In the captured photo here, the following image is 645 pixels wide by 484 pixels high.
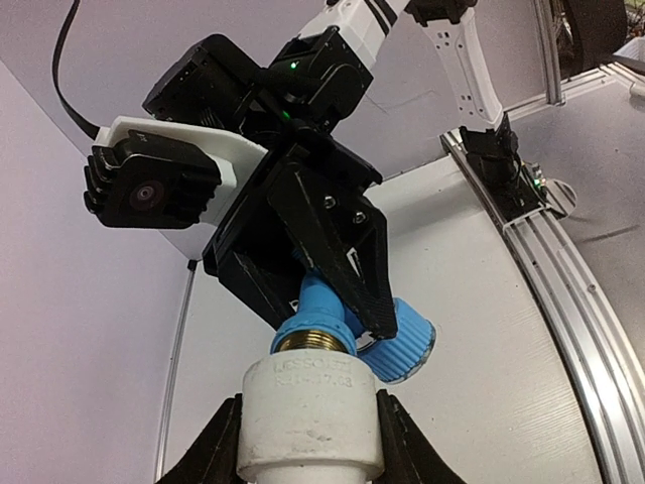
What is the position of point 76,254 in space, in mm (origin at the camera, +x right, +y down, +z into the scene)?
(-492, 39, 593)

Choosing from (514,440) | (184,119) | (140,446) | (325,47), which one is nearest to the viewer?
(184,119)

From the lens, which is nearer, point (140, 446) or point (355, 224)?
point (355, 224)

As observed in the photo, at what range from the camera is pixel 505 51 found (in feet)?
1.88

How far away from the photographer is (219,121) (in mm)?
201

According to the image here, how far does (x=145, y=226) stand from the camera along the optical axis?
0.416 ft

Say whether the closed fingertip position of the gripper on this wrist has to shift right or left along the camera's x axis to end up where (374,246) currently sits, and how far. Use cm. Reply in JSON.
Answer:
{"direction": "right", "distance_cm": 2.8}

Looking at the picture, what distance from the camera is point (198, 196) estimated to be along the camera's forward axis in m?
0.14

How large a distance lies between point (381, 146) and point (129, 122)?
0.67m

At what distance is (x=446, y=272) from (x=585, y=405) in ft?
0.99

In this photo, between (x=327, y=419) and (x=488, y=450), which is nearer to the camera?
(x=327, y=419)

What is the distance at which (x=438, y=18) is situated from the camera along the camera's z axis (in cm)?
34.8

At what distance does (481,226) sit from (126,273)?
0.75 m

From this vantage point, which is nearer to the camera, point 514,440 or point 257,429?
point 257,429

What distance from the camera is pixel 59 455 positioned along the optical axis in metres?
0.39

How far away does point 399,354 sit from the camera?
0.14 metres

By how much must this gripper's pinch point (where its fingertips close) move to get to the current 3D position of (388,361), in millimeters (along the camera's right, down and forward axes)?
(32, 3, 48)

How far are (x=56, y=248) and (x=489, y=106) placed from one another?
2.624 feet

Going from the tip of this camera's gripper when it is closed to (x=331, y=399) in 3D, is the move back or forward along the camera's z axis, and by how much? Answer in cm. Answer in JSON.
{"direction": "back", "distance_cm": 2.3}

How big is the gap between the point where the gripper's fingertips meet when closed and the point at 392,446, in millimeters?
30

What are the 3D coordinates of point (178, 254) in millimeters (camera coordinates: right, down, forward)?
(-381, 53, 917)

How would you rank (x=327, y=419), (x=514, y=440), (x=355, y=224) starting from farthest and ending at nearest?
(x=514, y=440)
(x=355, y=224)
(x=327, y=419)

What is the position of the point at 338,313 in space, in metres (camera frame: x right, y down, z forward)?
(0.008, 0.027, 0.117)

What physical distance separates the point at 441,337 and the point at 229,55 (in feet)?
1.47

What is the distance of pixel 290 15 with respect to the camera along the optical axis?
52.6cm

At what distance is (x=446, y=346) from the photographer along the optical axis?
0.45 meters

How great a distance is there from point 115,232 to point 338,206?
0.74 metres
